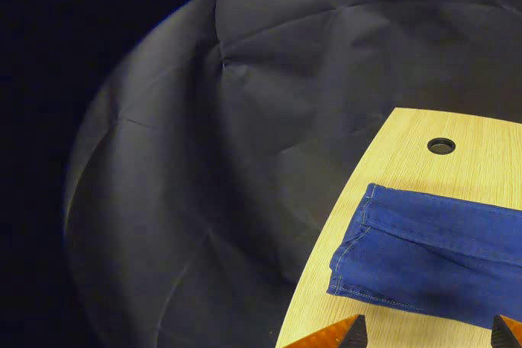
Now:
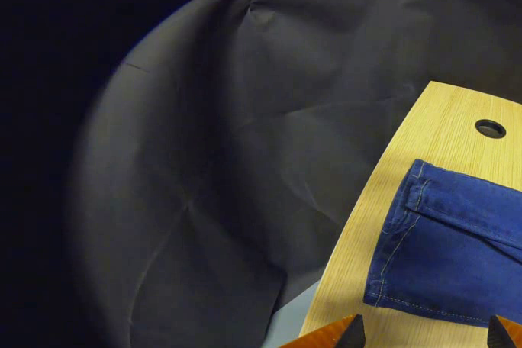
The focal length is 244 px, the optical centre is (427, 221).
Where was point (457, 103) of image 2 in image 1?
[415, 126]
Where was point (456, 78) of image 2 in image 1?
[416, 103]
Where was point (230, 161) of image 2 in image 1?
[239, 194]
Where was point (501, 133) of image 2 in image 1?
[451, 147]
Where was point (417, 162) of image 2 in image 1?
[370, 185]
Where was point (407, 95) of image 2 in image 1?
[377, 124]
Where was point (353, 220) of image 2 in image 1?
[321, 240]
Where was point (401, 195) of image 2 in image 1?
[357, 215]
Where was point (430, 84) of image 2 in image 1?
[394, 111]
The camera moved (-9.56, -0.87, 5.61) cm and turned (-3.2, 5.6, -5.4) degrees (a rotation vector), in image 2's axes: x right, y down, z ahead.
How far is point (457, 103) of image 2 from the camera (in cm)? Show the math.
In image 1: (415, 126)
Lens distortion: too large to triangulate
Depth by eye ≈ 37.7 cm
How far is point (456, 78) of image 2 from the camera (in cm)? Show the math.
In image 1: (416, 103)
Lens distortion: too large to triangulate
Depth by eye ≈ 38.4 cm
